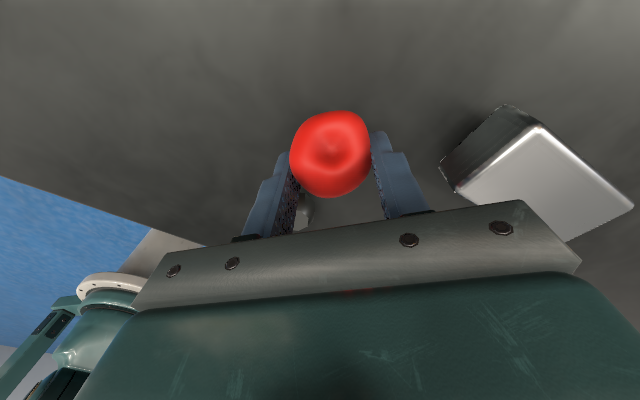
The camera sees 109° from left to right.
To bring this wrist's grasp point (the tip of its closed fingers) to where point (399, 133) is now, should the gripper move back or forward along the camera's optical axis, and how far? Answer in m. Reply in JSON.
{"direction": "forward", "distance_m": 0.045}

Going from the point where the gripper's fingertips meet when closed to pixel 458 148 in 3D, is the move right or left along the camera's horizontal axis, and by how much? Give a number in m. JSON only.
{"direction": "right", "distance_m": 0.095}

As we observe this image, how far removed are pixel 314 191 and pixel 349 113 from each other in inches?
1.81

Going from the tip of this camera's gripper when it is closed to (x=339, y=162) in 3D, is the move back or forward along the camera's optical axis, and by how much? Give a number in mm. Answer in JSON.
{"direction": "back", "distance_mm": 29}

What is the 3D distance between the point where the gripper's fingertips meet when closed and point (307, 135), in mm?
34

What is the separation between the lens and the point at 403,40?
15.4 centimetres

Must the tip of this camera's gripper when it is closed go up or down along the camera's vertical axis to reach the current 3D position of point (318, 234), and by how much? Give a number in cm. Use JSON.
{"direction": "down", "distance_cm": 3.9}

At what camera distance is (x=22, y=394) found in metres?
3.474

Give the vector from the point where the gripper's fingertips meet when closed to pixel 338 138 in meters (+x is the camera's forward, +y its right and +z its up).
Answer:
(-0.028, 0.001, 0.003)

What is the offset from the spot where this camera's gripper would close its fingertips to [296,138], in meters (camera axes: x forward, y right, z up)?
(-0.025, -0.021, 0.004)

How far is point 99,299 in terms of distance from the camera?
0.364m

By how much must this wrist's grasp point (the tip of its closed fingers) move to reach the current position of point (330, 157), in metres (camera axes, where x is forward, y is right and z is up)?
(-0.026, -0.003, -0.006)

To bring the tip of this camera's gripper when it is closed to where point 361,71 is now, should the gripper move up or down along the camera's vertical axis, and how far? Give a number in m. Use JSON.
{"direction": "up", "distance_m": 0.064}

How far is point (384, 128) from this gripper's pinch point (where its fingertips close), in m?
0.070

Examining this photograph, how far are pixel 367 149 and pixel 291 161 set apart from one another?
4.1 cm

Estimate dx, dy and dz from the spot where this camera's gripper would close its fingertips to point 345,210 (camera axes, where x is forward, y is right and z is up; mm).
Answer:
(105, 20, -41)

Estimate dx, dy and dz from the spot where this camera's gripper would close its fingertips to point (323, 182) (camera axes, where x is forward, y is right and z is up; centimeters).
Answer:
(-2.7, -0.7, -2.0)

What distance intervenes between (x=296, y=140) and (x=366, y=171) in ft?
0.138

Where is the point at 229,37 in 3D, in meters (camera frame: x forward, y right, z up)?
(0.157, -0.062, 0.111)

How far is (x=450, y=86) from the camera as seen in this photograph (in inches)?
6.70
